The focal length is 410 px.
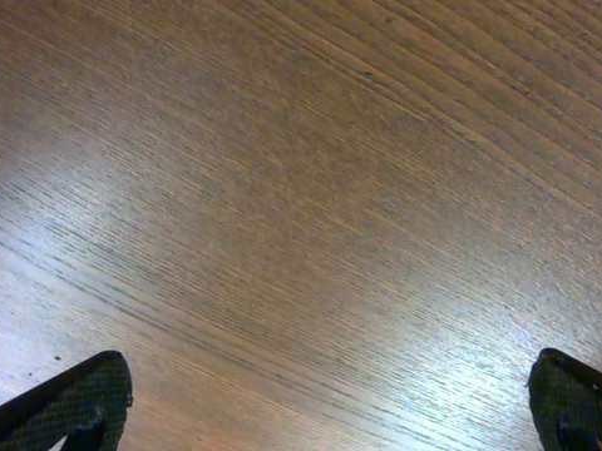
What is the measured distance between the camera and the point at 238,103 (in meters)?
0.17

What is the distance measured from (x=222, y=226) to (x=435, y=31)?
123 mm

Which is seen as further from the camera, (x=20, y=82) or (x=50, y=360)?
(x=50, y=360)

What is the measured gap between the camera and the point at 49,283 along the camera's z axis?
0.23 meters

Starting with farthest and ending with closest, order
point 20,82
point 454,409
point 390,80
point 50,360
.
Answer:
point 50,360
point 454,409
point 20,82
point 390,80

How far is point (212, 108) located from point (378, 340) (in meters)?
0.14

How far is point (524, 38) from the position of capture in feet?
0.46

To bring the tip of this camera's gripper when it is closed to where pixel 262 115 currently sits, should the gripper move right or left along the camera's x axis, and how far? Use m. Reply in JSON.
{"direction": "left", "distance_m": 0.023}

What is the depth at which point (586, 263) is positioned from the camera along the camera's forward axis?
0.17 metres

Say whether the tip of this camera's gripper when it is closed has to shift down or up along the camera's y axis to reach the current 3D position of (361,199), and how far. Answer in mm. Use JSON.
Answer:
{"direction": "up", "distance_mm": 45}

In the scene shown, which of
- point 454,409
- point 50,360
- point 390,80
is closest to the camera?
point 390,80

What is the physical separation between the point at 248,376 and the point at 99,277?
0.320ft

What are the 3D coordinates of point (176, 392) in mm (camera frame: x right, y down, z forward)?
(-75, 101, 252)

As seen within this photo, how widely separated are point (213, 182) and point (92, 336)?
13.0cm

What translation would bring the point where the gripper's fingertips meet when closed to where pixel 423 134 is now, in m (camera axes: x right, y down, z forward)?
(0.042, -0.071, 0.066)

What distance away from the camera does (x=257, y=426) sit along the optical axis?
0.820 feet

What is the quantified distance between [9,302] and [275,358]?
0.519 feet

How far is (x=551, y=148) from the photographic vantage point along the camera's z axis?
0.15 meters

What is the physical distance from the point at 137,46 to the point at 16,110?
7.0 cm

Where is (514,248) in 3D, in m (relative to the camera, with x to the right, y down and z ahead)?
(0.094, 0.010, 0.171)

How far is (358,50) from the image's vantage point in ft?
0.50

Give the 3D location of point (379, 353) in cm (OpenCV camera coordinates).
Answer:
(4.1, 6.7, 20.9)

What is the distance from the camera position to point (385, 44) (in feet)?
0.49

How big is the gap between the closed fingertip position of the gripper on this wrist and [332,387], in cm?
14.2

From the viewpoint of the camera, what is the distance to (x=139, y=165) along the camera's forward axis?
0.19m

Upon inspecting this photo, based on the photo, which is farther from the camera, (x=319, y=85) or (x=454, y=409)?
(x=454, y=409)

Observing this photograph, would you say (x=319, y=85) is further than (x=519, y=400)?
No
